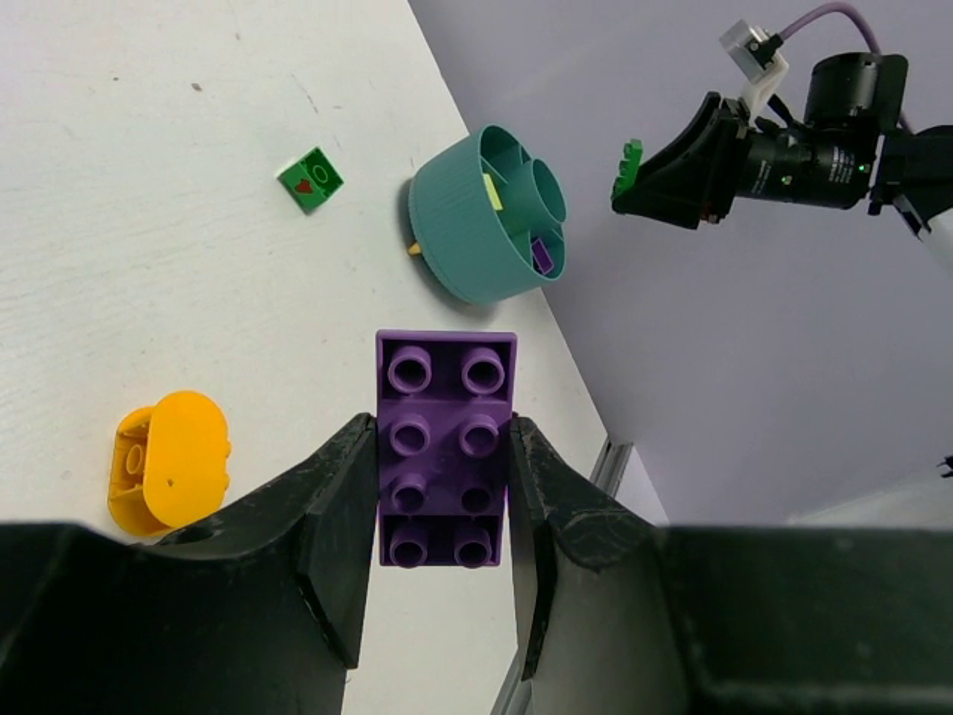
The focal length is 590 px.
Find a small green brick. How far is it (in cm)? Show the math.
Pixel: (310, 179)
Edge pixels: (297, 161), (327, 200)
Size in the image = sqrt((327 - 297)^2 + (200 - 161)^2) = 49 px
Physical size ≈ 3.2 cm
Depth = focal length * physical size / size in the image = 590 * 3.2 / 49 = 38.5 cm
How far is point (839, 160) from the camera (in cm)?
48.2
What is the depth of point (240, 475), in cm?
31.9
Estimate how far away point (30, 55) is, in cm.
28.9
